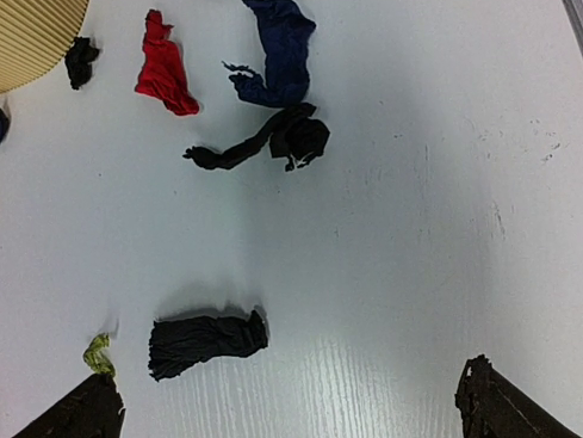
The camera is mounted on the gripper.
<question>The spot at pixel x=577, y=419 closer than 14 inches to the lens?</question>
<answer>Yes.</answer>
<question>Quick one: depth of the spot at pixel x=143, y=309?</question>
<answer>10.4 inches.</answer>
<question>What's the camera depth reading for the spot at pixel x=429, y=26?</question>
<answer>9.7 inches.</answer>
<question>the depth at the spot at pixel x=473, y=273?</question>
<answer>9.1 inches.</answer>
<question>how far away is the spot at pixel x=252, y=240 from the camera in this shot</question>
<answer>10.1 inches.</answer>
<question>Is the spot at pixel x=442, y=202 more distant from the camera than 5 inches?</question>
<answer>Yes.</answer>
<question>What's the camera's distance to the spot at pixel x=566, y=284?</question>
<answer>8.6 inches.</answer>
